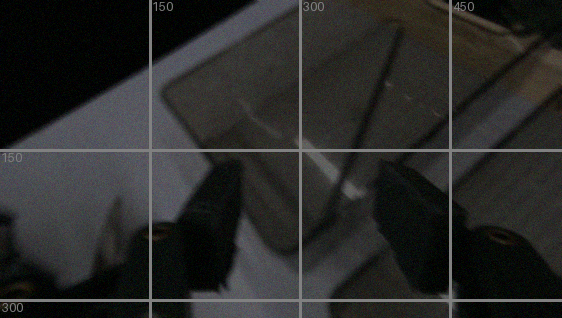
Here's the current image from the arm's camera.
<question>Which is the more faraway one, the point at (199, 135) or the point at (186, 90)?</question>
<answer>The point at (199, 135).</answer>
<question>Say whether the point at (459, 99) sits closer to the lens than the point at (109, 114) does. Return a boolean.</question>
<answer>True</answer>
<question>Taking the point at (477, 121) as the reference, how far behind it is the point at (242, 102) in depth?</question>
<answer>About 4.7 cm.</answer>
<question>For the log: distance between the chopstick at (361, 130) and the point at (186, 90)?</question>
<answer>About 15.1 cm.</answer>
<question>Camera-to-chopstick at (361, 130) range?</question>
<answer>About 25.5 cm.</answer>
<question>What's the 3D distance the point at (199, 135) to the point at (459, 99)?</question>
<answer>About 23.5 cm.</answer>
